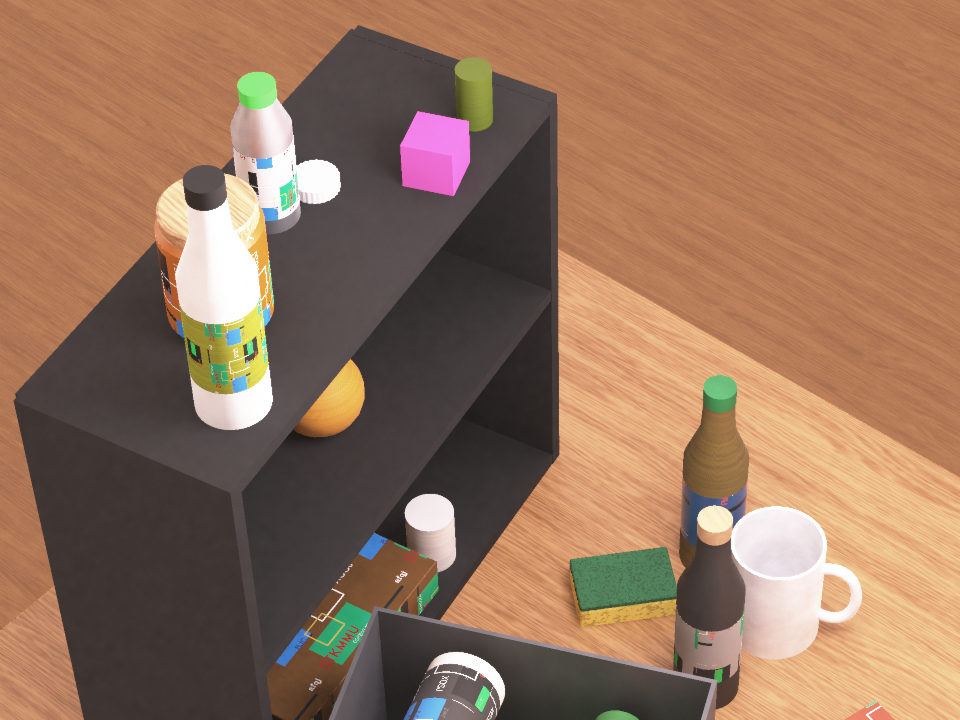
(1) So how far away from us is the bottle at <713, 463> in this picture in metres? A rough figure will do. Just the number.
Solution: 2.4
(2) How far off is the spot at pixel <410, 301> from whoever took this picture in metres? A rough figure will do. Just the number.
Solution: 2.5
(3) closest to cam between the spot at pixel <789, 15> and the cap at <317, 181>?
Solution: cap at <317, 181>
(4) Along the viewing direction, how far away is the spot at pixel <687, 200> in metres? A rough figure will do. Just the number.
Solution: 4.0
